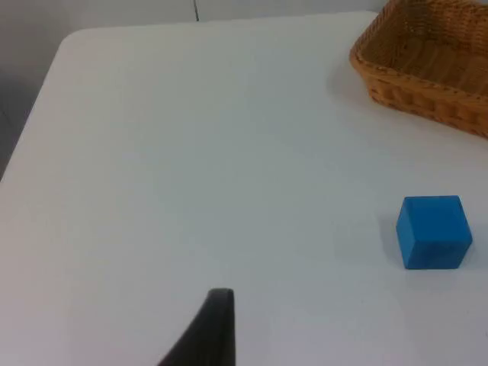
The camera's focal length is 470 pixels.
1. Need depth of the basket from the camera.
51.3 cm.
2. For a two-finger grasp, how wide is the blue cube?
6.8 cm.
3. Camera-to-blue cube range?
40.8 cm.
